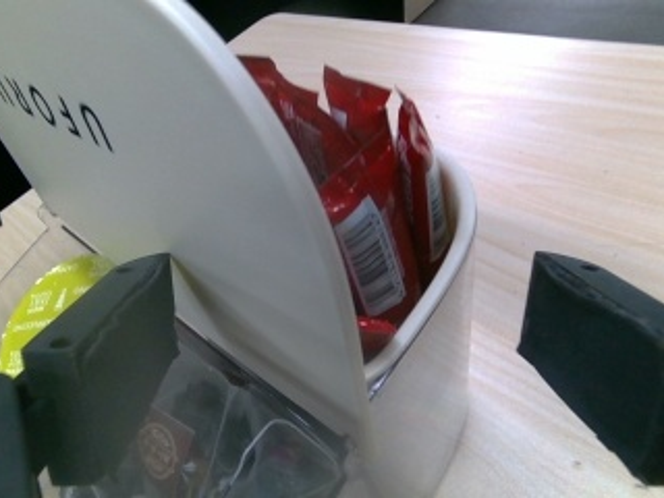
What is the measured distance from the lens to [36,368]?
5.9 cm

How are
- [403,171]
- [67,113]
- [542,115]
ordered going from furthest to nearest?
[542,115]
[403,171]
[67,113]

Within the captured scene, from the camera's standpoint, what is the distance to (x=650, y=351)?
0.07m

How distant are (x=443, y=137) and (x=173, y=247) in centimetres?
29.5

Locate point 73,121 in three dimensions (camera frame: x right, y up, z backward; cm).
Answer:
(-5.0, 2.4, -8.4)

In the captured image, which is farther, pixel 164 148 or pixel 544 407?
pixel 544 407

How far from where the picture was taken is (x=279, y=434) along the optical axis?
0.12 meters

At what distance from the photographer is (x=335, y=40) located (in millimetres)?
494

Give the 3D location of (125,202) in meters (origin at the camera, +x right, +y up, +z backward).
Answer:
(-0.042, 0.010, -0.091)

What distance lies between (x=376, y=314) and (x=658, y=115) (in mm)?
299

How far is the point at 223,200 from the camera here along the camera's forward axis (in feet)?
0.21

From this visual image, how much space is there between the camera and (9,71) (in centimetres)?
9.0

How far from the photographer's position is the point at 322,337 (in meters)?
0.07

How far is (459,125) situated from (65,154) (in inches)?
12.03

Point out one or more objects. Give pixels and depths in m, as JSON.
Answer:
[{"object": "cream lid", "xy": [152, 177], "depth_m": 0.075}]

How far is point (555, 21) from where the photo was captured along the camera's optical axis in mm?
1485

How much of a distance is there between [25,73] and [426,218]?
9.3cm

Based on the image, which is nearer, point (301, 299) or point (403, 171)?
point (301, 299)
